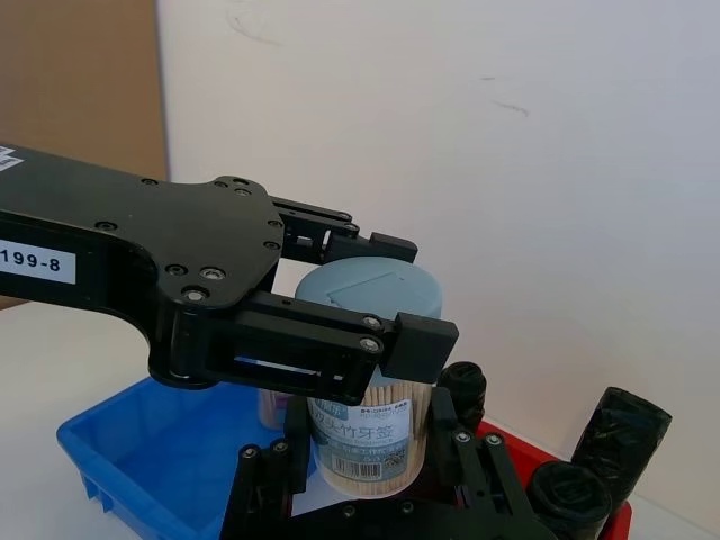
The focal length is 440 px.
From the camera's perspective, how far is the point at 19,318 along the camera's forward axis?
2.008 feet

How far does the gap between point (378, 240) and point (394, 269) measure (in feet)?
0.097

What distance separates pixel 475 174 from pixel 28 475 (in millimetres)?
514

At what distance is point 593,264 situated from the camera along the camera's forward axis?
41.2 centimetres

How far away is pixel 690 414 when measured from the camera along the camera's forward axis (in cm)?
40.1

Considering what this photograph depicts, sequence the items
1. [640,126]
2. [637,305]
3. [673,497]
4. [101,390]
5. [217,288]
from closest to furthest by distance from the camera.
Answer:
[217,288] → [640,126] → [637,305] → [673,497] → [101,390]

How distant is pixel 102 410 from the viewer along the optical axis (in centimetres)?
38.9

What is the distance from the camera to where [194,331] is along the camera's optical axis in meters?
0.097

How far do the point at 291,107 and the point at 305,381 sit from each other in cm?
51.7

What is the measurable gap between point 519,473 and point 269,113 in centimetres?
51.7

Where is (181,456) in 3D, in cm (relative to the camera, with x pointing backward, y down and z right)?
(-43.5, 18.4, -17.5)

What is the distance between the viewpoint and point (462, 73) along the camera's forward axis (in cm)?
43.1

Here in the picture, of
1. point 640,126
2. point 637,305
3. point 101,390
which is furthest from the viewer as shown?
point 101,390

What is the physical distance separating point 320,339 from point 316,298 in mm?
30

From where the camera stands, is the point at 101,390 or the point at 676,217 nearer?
the point at 676,217

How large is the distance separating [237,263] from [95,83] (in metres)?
0.662

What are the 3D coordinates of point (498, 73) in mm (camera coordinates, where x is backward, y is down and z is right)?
(-411, -184, 131)

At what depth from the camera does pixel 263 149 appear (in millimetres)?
619

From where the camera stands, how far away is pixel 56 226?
10.3 centimetres

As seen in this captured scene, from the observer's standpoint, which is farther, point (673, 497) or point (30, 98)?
point (30, 98)

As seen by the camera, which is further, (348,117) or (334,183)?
(334,183)

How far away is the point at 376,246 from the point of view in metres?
0.172

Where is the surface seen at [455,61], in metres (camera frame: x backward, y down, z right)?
(-0.432, -0.205, 0.095)
